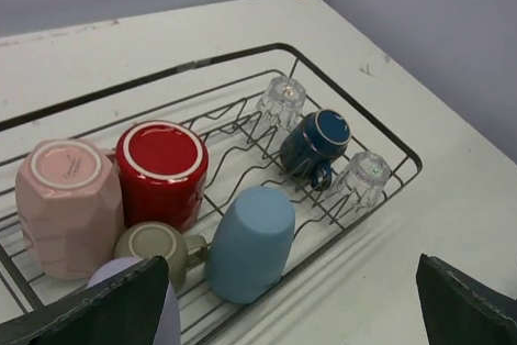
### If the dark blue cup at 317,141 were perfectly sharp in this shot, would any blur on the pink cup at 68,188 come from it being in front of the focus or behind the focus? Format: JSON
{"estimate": "in front of the focus"}

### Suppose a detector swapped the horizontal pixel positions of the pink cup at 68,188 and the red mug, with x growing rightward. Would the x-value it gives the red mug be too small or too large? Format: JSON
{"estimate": "too small"}

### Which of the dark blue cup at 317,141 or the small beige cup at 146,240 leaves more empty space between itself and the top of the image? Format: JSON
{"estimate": "the small beige cup"}

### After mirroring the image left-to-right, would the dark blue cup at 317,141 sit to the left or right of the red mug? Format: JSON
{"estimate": "left"}

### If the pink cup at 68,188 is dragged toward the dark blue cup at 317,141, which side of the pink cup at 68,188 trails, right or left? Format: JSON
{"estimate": "left"}

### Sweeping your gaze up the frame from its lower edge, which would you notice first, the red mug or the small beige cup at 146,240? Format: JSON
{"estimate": "the small beige cup"}

